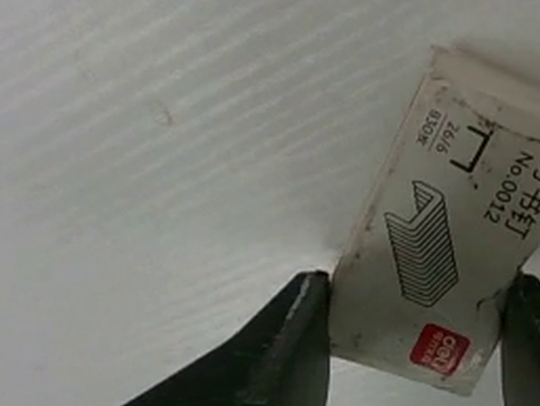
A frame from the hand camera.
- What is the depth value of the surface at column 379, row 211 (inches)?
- Approx. 5.4 inches
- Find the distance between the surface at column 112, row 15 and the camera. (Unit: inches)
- Approx. 5.8 inches
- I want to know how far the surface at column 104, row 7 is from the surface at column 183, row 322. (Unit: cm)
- Approx. 6.3 centimeters
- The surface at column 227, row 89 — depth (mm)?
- Approx. 150 millimeters
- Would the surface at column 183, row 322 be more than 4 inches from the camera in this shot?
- Yep
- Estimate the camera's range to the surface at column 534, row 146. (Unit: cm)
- Approx. 12.7 centimeters
